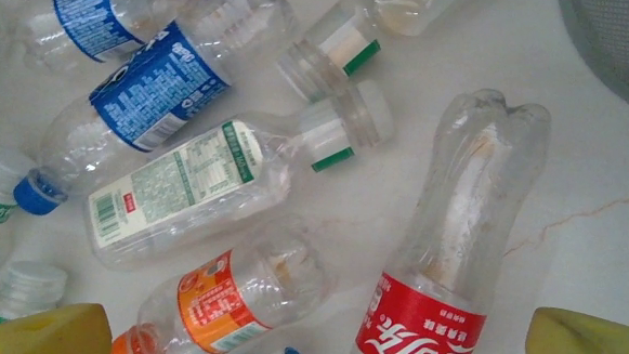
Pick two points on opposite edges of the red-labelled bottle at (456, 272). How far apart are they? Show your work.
True size: about 5.6 cm
Edges: (396, 250), (494, 287)
Size in the image = sqrt((494 - 396)^2 + (287 - 250)^2) = 105 px
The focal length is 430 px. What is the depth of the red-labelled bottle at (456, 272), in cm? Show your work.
Distance from the camera = focal length * true size / size in the image = 430 * 5.6 / 105 = 22.9 cm
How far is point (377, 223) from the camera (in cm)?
28.7
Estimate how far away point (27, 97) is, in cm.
35.8
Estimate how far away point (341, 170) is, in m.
0.30
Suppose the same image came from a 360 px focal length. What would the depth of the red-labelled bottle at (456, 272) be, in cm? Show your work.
Distance from the camera = focal length * true size / size in the image = 360 * 5.6 / 105 = 19.2 cm
